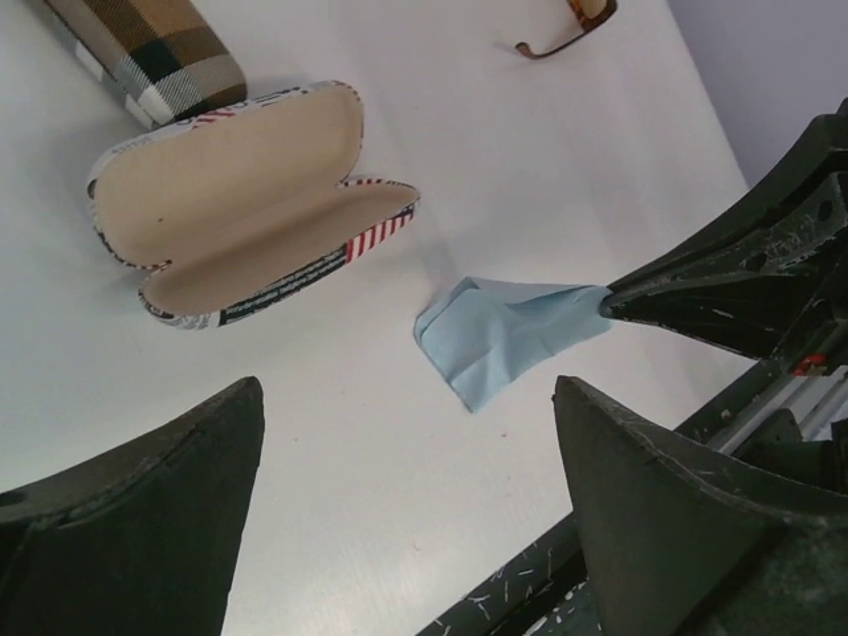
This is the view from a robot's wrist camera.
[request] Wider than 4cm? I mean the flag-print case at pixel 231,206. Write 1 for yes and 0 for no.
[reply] 1
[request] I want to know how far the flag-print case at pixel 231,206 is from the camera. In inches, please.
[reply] 11.6in
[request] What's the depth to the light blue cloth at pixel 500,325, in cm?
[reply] 34.2cm
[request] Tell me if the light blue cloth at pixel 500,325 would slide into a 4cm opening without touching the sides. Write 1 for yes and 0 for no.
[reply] 0
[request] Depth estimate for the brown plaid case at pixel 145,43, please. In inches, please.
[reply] 10.5in
